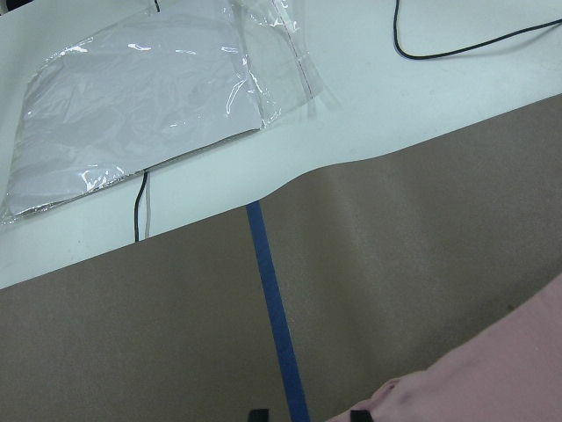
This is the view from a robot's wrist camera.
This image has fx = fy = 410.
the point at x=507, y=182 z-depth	24.2 centimetres
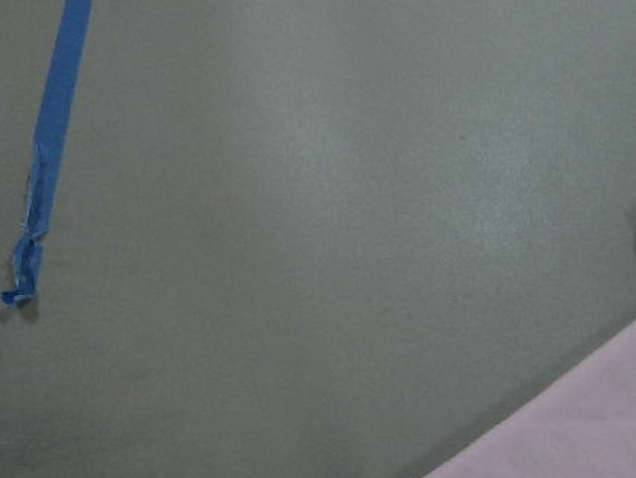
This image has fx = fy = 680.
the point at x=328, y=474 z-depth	17.3 centimetres
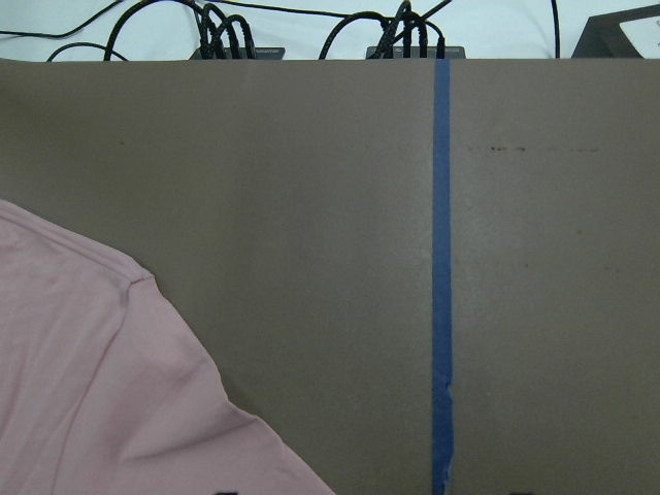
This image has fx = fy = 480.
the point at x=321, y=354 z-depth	25.0 centimetres
